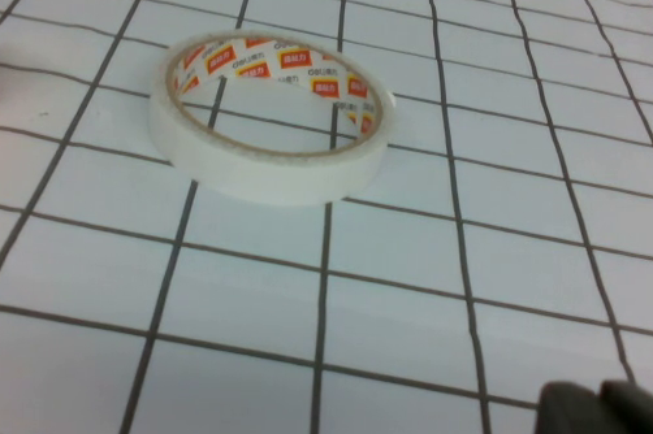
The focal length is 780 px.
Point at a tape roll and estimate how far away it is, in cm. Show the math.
Pixel: (246, 172)
Endpoints: (152, 85), (384, 149)
Apparent size = √((384 − 152)² + (149 − 85)²) = 241 px
Real size ≈ 9.5 cm
Distance from the camera = focal length × real size ÷ apparent size = 780 × 9.5 ÷ 241 = 30.7 cm
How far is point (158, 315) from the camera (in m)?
0.249
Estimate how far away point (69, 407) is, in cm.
21.9
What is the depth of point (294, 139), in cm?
33.4
